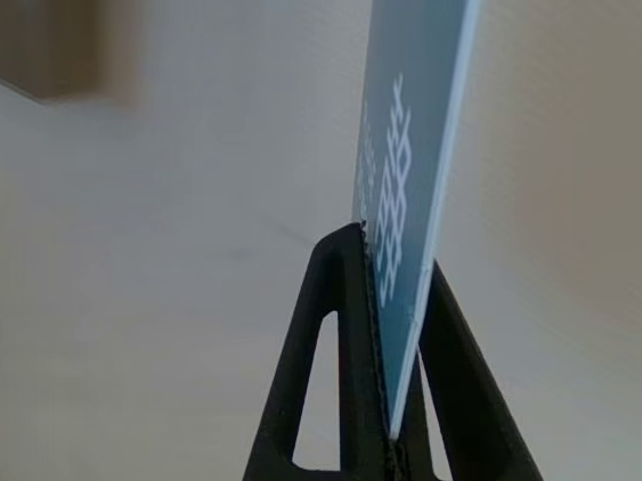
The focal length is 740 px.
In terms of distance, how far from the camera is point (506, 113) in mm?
145

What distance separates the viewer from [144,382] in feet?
0.894

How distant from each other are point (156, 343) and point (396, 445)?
17.7 centimetres

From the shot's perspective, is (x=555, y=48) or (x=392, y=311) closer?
(x=392, y=311)

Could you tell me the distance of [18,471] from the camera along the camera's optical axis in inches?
16.19

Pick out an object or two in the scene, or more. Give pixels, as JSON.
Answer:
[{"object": "sign", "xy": [415, 95]}]

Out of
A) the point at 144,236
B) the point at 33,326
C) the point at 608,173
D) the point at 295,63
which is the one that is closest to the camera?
the point at 608,173

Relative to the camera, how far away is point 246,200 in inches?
7.78

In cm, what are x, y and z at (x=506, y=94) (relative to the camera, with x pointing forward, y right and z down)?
(14.5, 3.6, -2.8)

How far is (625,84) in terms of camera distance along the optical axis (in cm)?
12.5

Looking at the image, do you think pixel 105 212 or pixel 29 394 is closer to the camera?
pixel 105 212

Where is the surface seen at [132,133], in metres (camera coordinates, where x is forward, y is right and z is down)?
(0.212, -0.054, -0.030)

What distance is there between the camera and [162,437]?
28.8 cm

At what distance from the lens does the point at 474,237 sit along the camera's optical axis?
0.500 ft

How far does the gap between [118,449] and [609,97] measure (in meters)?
0.263

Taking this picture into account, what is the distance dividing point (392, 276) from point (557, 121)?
5.6 cm

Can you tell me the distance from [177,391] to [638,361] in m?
0.167

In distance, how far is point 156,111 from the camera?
0.672ft
